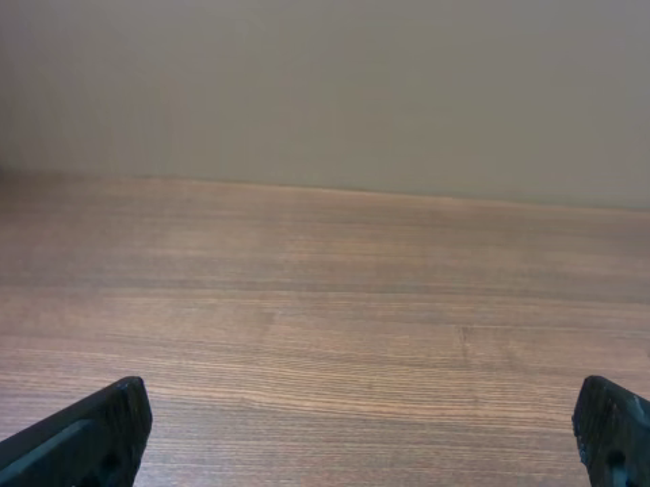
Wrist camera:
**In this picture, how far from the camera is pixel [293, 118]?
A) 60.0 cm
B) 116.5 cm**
A)

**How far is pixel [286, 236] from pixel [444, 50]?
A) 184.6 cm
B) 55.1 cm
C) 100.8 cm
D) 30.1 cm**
D)

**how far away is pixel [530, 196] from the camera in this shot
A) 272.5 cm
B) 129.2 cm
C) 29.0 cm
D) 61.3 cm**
D)

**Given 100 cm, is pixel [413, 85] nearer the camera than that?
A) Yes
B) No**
A)

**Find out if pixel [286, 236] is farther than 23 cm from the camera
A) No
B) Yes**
B)

